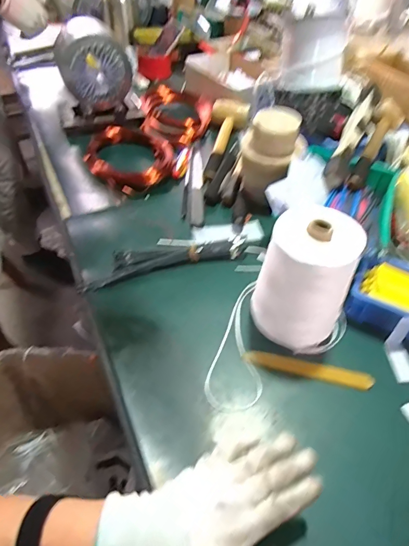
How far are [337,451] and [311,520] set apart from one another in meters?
0.082

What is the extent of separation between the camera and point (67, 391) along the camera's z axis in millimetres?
928

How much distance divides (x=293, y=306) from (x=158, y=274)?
0.225 metres

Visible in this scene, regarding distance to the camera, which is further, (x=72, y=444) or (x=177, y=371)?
(x=72, y=444)

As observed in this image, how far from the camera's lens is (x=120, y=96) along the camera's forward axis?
2.974 feet

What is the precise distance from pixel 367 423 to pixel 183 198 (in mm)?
506

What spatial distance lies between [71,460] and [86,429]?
0.251ft

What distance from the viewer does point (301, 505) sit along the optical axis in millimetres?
339

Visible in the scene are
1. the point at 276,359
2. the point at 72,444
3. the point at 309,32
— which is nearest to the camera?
the point at 276,359

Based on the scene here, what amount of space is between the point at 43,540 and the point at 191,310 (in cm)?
32.3

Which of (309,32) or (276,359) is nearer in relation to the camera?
(276,359)

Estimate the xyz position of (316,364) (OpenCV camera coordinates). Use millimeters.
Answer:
(152, 124, 511)

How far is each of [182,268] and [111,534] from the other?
0.380 metres

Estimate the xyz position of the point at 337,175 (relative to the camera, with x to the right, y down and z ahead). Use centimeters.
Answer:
(23.1, -16.9, 65.6)

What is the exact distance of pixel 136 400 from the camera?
460mm

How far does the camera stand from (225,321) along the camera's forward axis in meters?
0.552

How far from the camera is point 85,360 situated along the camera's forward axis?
87.2 cm

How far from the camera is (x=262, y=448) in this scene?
37.2cm

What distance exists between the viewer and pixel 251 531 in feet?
1.047

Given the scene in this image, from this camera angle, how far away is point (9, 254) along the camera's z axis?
147.1 centimetres

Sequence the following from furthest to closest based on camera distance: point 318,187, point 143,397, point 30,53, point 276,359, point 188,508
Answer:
point 30,53
point 318,187
point 276,359
point 143,397
point 188,508

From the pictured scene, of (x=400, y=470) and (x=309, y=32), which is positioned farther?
(x=309, y=32)

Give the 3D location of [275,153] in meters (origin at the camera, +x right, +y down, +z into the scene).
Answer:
(0.126, -0.211, 0.667)
